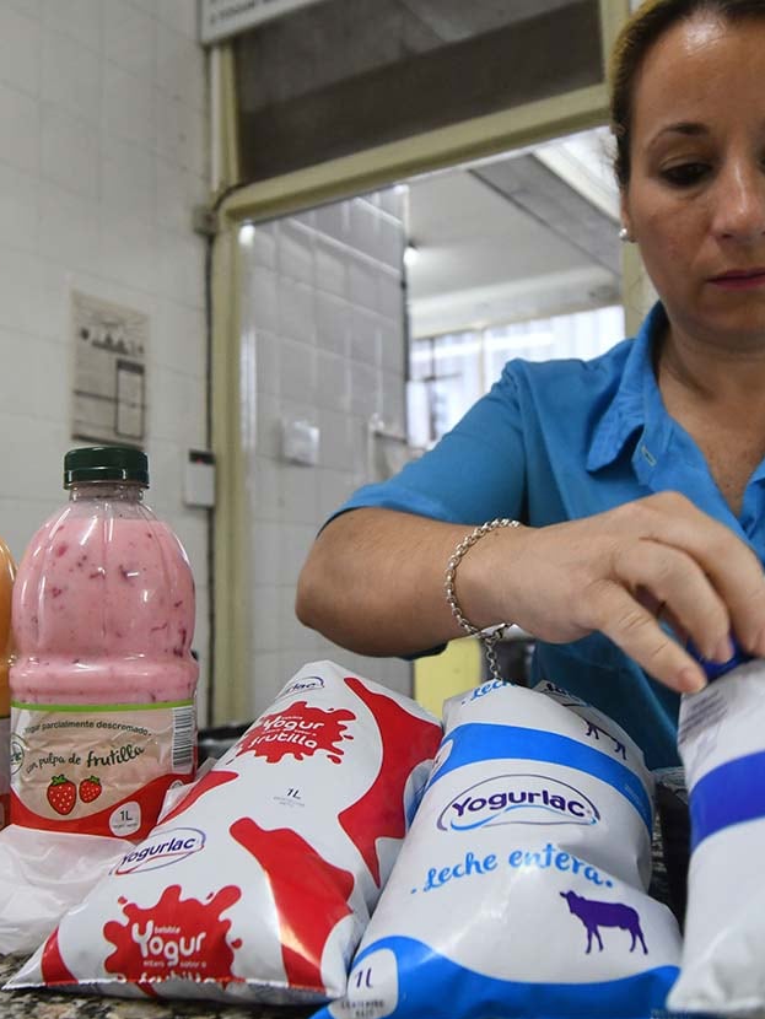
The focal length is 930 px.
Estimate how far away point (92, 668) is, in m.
0.57
